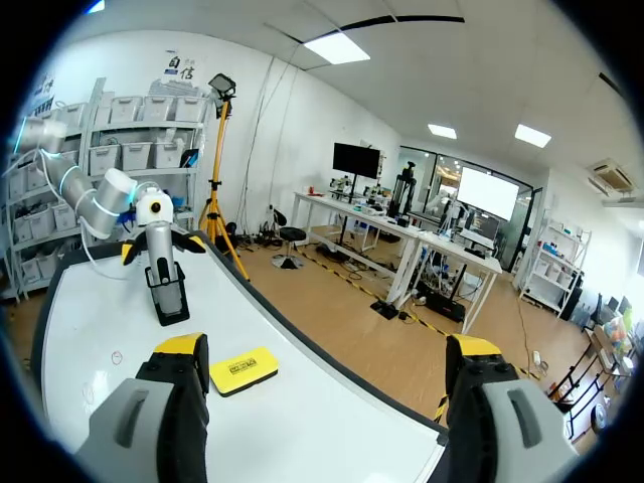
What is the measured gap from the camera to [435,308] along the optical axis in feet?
6.438

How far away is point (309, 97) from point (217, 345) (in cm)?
343.4

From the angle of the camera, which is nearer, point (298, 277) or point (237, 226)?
point (298, 277)

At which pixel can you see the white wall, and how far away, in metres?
(302, 121), 2.782 metres

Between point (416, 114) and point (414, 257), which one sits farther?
point (416, 114)

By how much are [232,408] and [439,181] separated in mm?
6023

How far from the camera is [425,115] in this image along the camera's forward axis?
323.8cm

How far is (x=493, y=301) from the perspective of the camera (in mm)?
2323

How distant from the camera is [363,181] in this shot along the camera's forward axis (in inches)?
156.64

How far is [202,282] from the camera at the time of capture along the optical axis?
1.560ft

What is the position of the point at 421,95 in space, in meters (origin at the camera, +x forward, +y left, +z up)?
(2.481, -1.484, 2.398)

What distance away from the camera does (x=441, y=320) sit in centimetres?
181.0

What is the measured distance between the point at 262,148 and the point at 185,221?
1.350 metres

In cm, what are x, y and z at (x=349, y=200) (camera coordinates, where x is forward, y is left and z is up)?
(258.1, -27.6, 56.8)

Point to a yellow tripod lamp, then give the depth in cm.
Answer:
(215, 161), 163.5 cm

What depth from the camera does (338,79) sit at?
2678mm

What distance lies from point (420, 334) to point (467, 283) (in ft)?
4.199

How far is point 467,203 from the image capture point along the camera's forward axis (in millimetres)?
1700

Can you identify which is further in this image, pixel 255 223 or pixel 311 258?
pixel 255 223
